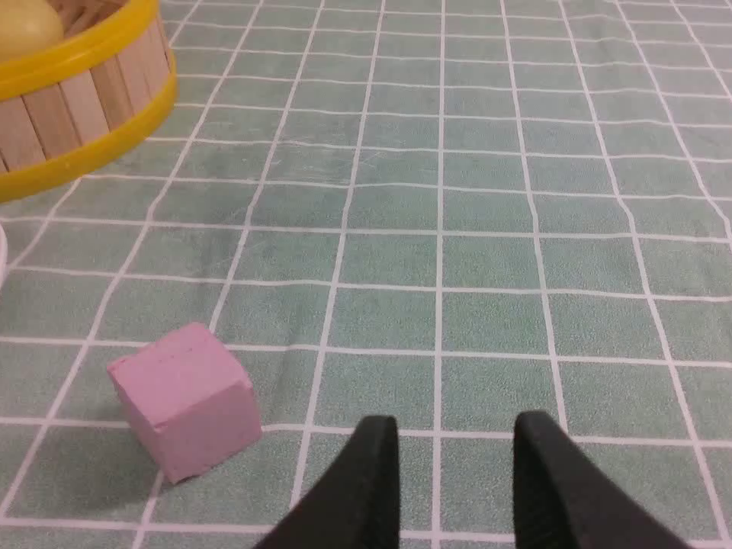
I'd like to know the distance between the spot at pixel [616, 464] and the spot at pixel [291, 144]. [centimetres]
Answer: 26.8
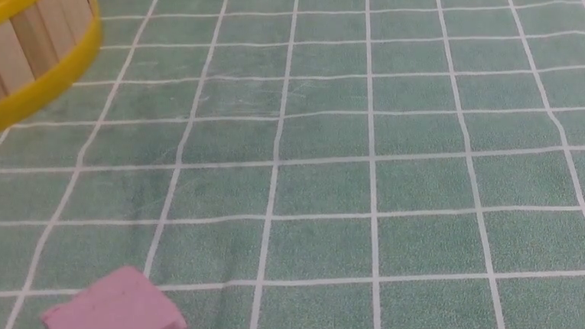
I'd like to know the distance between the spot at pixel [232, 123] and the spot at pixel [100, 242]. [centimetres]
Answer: 10.2
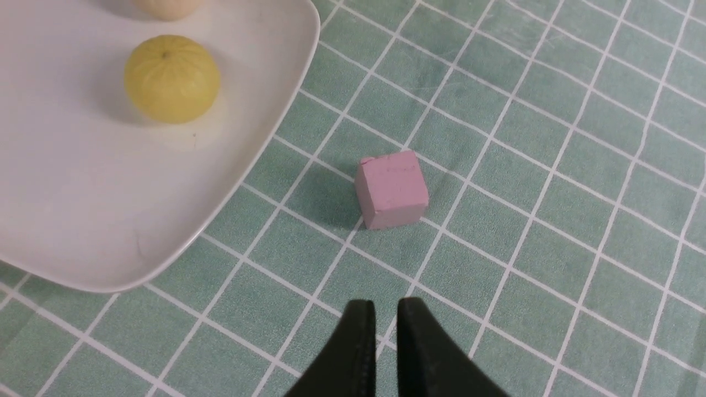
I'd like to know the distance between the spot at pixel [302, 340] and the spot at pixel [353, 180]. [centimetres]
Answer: 10.9
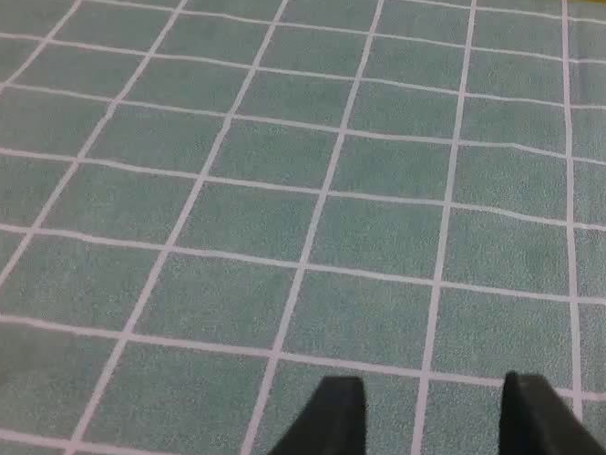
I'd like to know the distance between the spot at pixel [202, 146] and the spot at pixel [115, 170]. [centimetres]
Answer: 3.5
